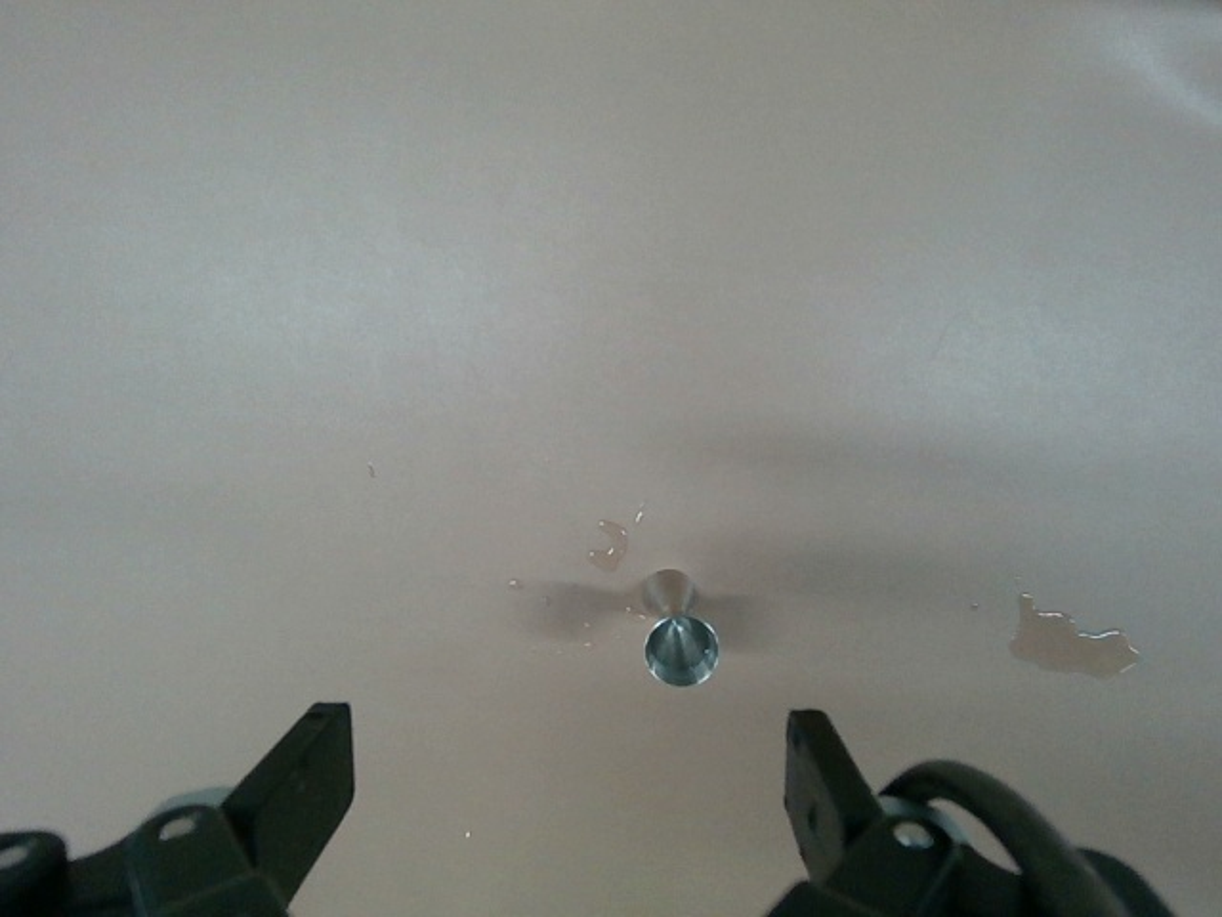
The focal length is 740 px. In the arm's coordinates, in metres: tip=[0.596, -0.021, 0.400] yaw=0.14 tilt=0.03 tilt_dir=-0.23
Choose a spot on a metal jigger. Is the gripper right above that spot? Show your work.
Metal jigger: at (680, 646)
Spot straight below the gripper: (590, 495)
Gap right in the picture ≈ 0.058 m
Gap up in the picture ≈ -0.088 m
Picture right, in the arm's axes = (cos(yaw), sin(yaw)) = (cos(0.14), sin(0.14)) = (0.990, 0.140)
Picture up, in the arm's axes = (-sin(yaw), cos(yaw)) = (-0.140, 0.990)
Move = gap right × picture right + gap up × picture up = 0.058 × (0.990, 0.140) + (-0.088) × (-0.140, 0.990) = (0.070, -0.079) m
Target = tip + move = (0.596, -0.021) + (0.070, -0.079) = (0.666, -0.100) m
Length of the move = √(0.070² + (-0.079)²) = 0.106 m
Lined up (within 0.02 m)? 0.106 ≥ 0.02, so no
